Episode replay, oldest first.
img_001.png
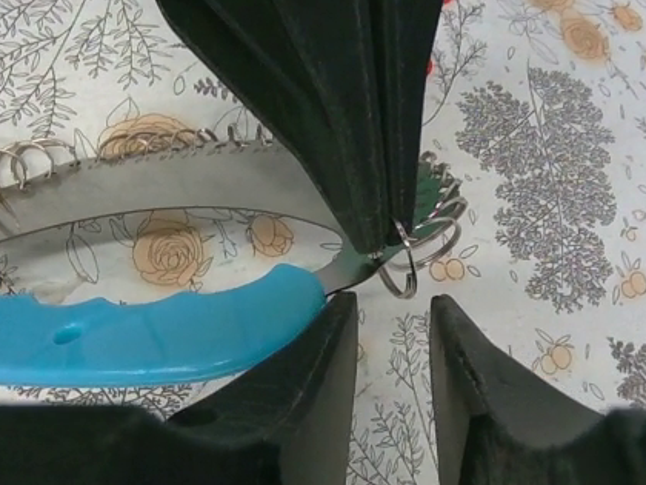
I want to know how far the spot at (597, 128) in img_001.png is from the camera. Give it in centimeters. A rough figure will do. It's 30 centimetres away.
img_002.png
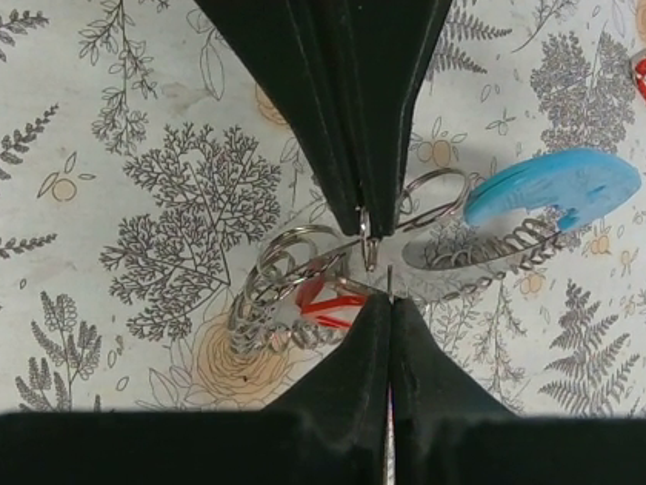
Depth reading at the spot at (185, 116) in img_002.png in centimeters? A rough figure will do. Around 23 centimetres.
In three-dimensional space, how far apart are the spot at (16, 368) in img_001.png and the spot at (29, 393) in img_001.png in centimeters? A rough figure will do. 9 centimetres
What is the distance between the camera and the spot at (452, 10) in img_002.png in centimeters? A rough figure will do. The depth is 28 centimetres.
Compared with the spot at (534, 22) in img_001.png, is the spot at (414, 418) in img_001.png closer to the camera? Yes.
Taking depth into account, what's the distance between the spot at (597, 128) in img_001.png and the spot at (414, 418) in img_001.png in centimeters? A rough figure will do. Around 18 centimetres.
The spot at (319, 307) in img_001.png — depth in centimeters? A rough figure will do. It's 15 centimetres away.
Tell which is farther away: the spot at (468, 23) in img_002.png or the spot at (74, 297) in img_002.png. The spot at (468, 23) in img_002.png sits farther back.
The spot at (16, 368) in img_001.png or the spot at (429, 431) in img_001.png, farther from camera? I'd go with the spot at (429, 431) in img_001.png.
